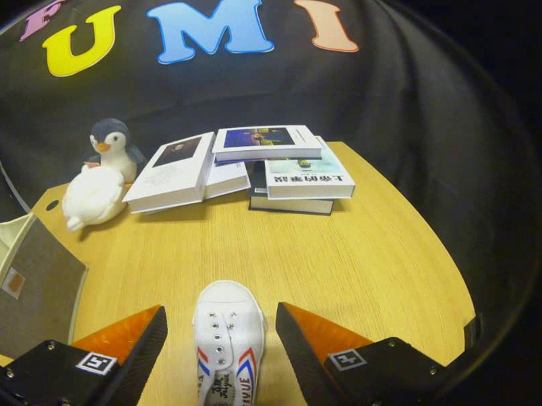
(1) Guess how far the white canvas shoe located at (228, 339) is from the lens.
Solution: 18.7 centimetres
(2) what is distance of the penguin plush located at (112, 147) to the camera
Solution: 41.1 centimetres
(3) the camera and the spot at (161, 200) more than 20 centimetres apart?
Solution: Yes
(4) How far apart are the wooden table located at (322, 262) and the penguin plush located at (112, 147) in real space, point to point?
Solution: 52.6 centimetres
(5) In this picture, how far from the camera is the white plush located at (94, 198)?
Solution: 35.2 centimetres
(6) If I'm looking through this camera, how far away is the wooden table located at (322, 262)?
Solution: 32.6 centimetres
